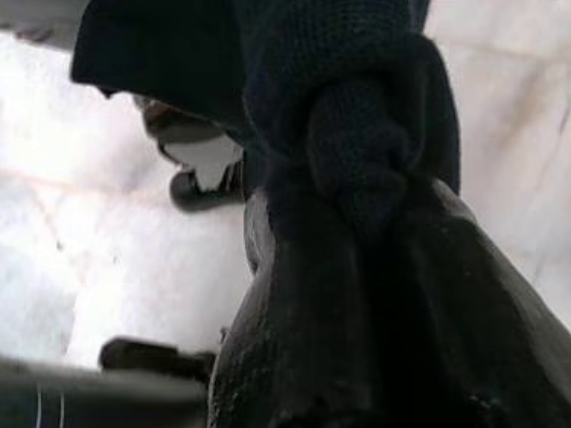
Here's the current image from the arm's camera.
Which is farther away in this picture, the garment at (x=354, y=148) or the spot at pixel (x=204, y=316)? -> the spot at pixel (x=204, y=316)
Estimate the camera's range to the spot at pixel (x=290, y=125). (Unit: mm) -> 83 mm
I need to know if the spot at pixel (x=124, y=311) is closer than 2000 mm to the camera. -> yes
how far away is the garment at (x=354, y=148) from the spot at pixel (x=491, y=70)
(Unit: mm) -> 828 mm
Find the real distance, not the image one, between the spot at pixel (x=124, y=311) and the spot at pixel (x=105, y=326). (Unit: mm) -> 31 mm
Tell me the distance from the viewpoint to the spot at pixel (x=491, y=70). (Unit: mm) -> 834 mm
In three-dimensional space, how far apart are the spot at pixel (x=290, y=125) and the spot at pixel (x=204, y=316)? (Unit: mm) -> 723 mm
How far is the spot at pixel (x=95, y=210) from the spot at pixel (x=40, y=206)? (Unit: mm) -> 85 mm
